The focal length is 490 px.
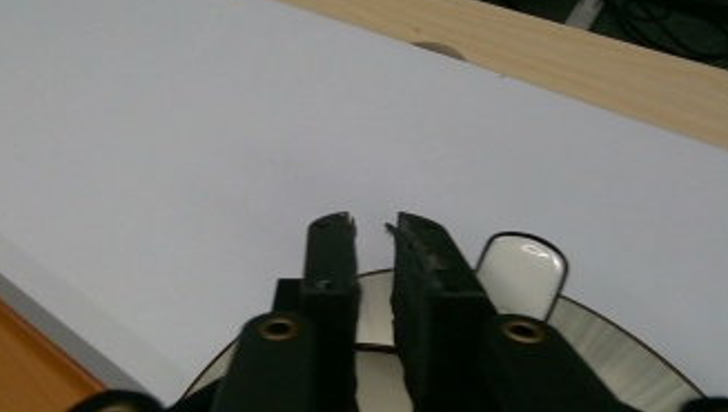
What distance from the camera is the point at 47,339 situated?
0.174 m

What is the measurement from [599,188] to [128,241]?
0.217m

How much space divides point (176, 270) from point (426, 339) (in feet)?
0.501

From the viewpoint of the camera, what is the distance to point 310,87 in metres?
0.270

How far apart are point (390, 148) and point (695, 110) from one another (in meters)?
0.188

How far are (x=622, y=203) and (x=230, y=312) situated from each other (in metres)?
0.179

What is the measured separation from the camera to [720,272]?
0.207 m

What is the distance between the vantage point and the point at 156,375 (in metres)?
0.175

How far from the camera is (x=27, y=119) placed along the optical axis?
0.844ft

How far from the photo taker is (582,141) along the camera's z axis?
0.249m

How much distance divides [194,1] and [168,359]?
249mm

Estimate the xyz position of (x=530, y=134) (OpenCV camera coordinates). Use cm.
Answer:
(8.3, -3.6, 25.1)

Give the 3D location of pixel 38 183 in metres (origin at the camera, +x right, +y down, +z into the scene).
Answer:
(-0.163, -0.011, 0.229)

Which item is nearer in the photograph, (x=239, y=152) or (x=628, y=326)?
(x=628, y=326)

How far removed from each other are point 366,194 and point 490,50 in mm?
163

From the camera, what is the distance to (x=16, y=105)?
0.264 metres

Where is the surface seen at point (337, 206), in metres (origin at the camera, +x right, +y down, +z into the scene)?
(-0.013, 0.000, 0.222)

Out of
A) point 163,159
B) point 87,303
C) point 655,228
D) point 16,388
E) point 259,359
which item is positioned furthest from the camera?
point 163,159

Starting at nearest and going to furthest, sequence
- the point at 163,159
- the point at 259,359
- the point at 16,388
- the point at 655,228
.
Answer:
the point at 259,359 → the point at 16,388 → the point at 655,228 → the point at 163,159

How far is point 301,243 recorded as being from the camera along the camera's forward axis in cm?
20.9

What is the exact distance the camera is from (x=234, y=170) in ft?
0.769

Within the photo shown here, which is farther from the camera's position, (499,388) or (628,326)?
(628,326)

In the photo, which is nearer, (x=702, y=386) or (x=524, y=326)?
(x=524, y=326)
